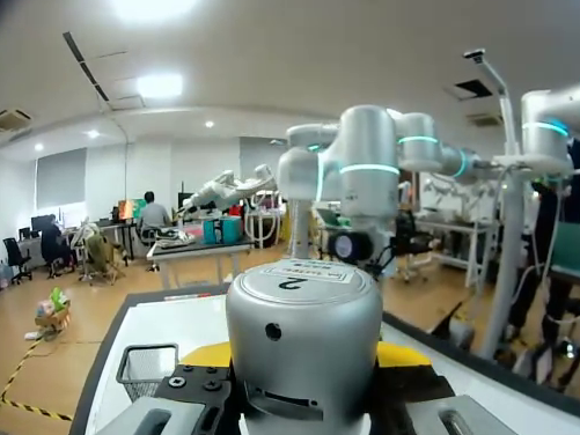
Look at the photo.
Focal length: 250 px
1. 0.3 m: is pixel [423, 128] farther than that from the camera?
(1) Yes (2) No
(1) Yes
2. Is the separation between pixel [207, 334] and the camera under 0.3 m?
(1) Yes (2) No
(2) No
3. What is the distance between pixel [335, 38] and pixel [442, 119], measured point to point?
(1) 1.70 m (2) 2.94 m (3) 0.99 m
(2) 2.94 m
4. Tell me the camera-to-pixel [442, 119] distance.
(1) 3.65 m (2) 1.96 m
(1) 3.65 m
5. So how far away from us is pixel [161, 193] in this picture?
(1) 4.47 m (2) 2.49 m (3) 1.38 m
(1) 4.47 m
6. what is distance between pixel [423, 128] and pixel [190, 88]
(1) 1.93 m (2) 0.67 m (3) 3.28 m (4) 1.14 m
(3) 3.28 m
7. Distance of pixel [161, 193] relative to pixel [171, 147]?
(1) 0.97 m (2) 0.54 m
(1) 0.97 m
